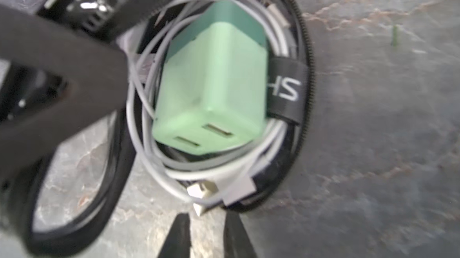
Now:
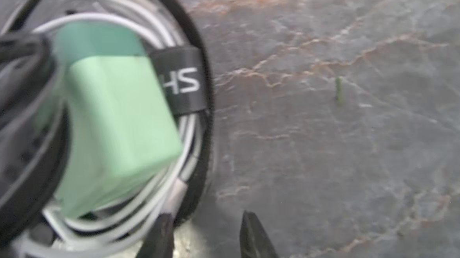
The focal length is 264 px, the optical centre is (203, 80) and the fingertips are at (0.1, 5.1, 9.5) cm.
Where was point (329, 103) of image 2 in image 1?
[384, 47]
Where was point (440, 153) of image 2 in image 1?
out of view
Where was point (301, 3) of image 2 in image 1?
out of view
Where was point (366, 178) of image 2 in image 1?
[413, 115]
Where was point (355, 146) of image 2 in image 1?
[405, 87]
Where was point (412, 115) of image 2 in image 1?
out of view
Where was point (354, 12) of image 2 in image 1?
out of view
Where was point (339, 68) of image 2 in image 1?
[396, 17]
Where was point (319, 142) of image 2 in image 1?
[371, 80]
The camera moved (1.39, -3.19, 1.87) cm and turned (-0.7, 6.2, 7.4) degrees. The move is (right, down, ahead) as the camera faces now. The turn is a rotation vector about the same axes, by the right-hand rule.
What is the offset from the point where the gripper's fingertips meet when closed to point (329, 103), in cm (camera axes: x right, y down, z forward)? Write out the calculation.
Match in image 1: (384, 47)
Lens distortion: small
With the camera's turn undone = (384, 47) rotated by (0.7, -6.2, -7.4) degrees = (340, 26)
Shift in y = 26 - 103 = -77 px
Pixels from centre = 26 - 80 = -54 px
Depth = (focal length * move down - pixels from centre * move ahead) / shift = (264 * (-3.19) - (-54) * 1.87) / (-77) = (-842.16 - (-100.98)) / (-77) = -741.18 / (-77) = 9.6 cm
Right of the camera = (x - centre x) * depth / focal length = (329 - 203) * 9.6 / 264 = 4.6 cm
Down from the camera = (y - centre y) * depth / focal length = (103 - 80) * 9.6 / 264 = 0.8 cm
Offset = (right, down, depth) - fingertips = (4.6, 0.8, 9.6) - (0.1, 5.1, 9.5) = (4.5, -4.3, 0.1) cm
If I closed now, would that point be between the fingertips? no
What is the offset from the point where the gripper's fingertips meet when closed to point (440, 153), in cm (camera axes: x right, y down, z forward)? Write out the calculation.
Match in image 1: out of view, so can't triangulate
Depth ≈ 9.2 cm
Right of the camera = (x - centre x) * depth / focal length = (440 - 203) * 9.2 / 264 = 8.3 cm
Down from the camera = (y - centre y) * depth / focal length = (153 - 80) * 9.2 / 264 = 2.5 cm
Offset = (right, down, depth) - fingertips = (8.3, 2.5, 9.2) - (0.1, 5.1, 9.5) = (8.2, -2.6, -0.3) cm
If I closed now, would that point be between the fingertips? no
